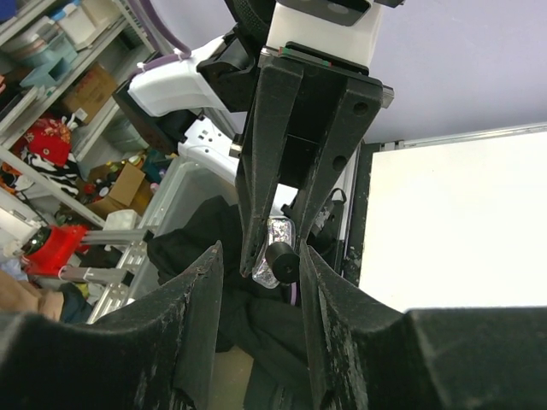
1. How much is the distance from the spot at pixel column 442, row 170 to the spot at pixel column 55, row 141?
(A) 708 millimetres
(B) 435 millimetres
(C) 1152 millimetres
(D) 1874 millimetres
D
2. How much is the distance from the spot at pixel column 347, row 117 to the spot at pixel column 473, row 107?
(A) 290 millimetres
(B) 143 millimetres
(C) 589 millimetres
C
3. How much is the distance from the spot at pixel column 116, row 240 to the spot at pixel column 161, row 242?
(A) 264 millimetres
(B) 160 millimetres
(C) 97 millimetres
A
